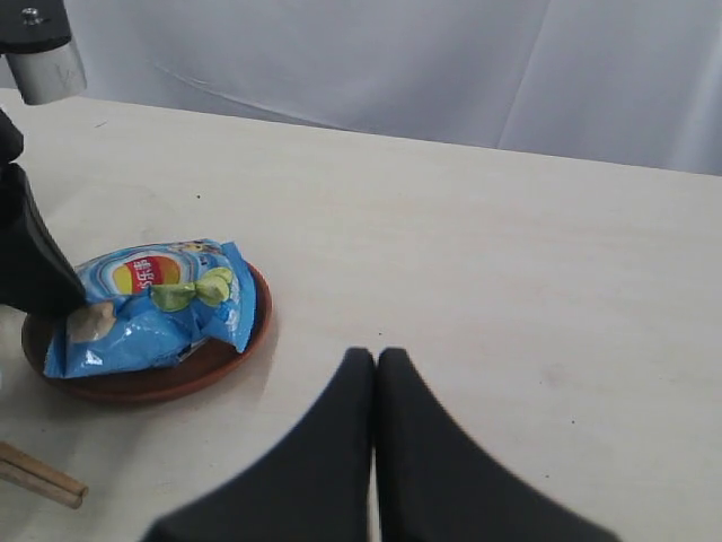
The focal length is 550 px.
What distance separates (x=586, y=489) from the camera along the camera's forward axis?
0.303 m

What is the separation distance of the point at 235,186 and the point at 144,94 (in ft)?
1.579

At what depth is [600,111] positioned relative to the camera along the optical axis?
84.6cm

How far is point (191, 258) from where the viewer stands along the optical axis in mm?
348

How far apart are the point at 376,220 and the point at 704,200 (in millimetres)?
359

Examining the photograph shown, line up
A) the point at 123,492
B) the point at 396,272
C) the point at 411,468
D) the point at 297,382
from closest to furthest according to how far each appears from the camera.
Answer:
the point at 411,468, the point at 123,492, the point at 297,382, the point at 396,272

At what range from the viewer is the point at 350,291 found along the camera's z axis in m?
0.427

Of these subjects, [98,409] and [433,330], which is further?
[433,330]

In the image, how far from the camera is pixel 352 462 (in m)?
0.073

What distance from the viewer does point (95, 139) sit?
613 millimetres

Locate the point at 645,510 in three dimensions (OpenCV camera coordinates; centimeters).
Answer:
(15.0, 13.7, 29.4)

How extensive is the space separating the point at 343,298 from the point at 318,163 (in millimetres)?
231

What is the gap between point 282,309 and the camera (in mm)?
405

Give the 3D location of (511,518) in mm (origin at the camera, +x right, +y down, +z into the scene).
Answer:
(16, 28, 59)

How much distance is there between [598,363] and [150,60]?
31.62 inches

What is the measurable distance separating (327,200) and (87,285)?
26.4 centimetres

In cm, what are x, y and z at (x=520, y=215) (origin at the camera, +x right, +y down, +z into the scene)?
(15.7, -3.3, 54.3)

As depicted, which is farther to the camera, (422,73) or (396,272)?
(422,73)

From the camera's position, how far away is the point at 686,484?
309 millimetres

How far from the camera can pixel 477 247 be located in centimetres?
48.9

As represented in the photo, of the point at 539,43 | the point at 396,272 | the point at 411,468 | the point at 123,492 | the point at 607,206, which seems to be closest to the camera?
the point at 411,468

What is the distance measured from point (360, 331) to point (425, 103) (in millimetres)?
582

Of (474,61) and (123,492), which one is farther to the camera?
(474,61)
